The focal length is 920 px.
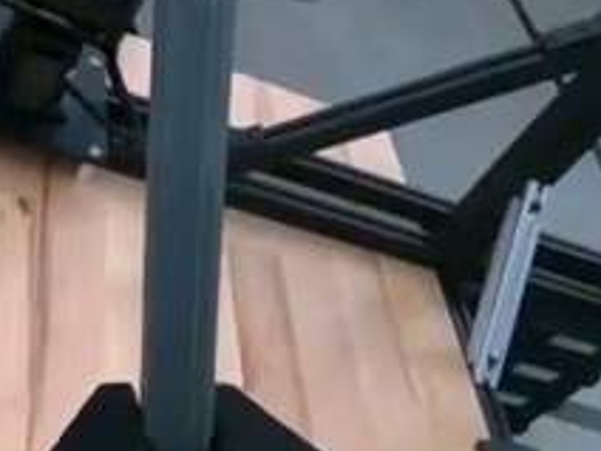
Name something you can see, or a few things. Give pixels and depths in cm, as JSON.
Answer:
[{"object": "handle", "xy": [185, 69], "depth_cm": 8.8}]

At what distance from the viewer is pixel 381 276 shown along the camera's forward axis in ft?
2.418

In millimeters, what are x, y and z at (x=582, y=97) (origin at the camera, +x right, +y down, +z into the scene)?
(184, -85, 685)

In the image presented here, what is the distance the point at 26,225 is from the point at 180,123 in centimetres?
50.8

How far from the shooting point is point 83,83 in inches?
25.78

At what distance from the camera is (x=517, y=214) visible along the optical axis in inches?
28.79

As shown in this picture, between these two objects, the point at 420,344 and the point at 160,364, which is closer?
the point at 160,364

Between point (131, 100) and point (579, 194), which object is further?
point (579, 194)

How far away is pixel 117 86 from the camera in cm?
65.5

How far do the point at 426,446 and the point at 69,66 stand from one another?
0.344m

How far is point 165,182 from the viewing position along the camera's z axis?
0.295 ft

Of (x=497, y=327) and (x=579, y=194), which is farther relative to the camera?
(x=579, y=194)

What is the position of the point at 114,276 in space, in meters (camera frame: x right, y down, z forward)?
(-0.120, 0.033, 0.581)

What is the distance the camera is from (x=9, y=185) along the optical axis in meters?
0.587

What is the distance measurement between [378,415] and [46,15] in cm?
33.7

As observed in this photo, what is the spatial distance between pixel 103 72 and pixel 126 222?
0.419 feet

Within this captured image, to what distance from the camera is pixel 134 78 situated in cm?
74.4

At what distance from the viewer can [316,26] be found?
10.175 feet
